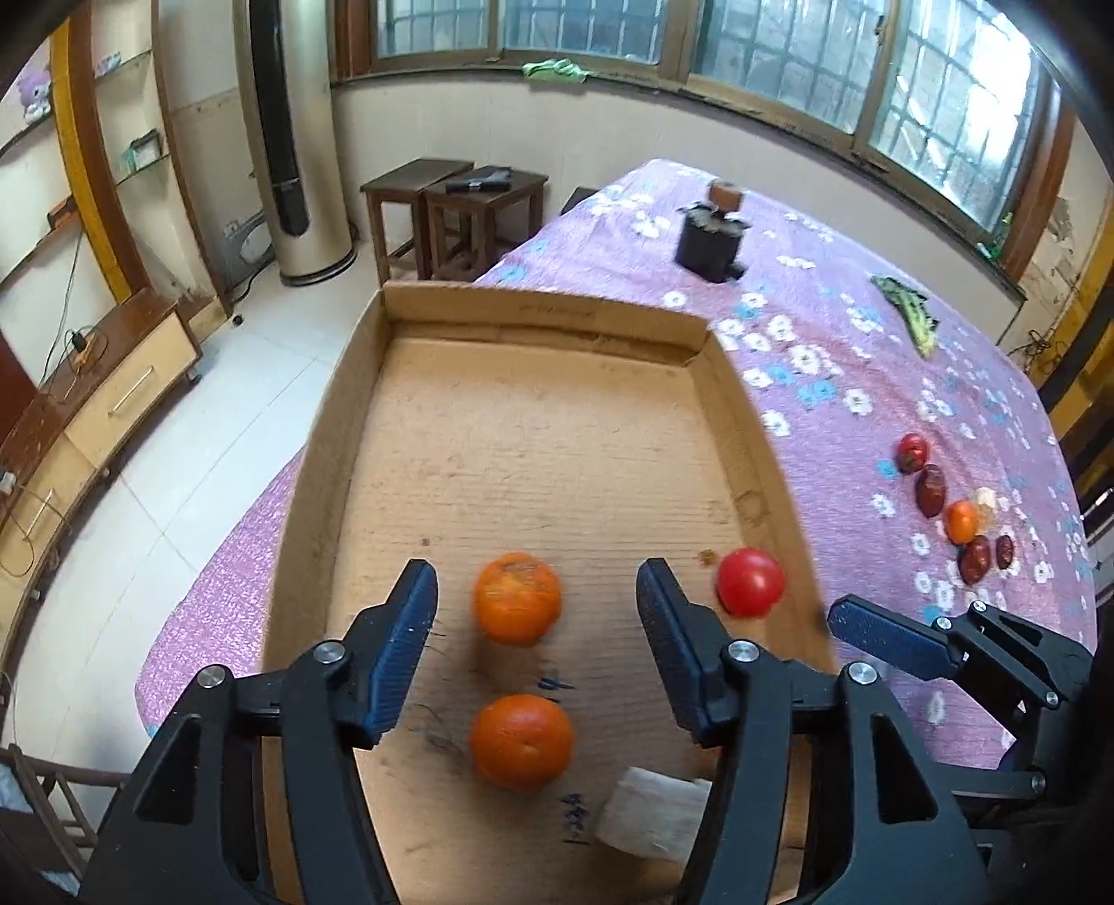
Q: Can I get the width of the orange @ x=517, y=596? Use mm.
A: The orange @ x=517, y=596: about 31 millimetres.
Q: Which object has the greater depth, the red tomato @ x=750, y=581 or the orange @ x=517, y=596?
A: The red tomato is more distant.
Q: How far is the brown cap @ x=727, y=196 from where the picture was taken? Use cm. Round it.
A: It's 30 centimetres away.
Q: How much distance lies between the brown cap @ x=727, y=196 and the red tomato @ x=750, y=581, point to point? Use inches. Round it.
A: They're about 13 inches apart.
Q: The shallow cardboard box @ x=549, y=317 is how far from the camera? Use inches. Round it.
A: The camera is 10 inches from the shallow cardboard box @ x=549, y=317.
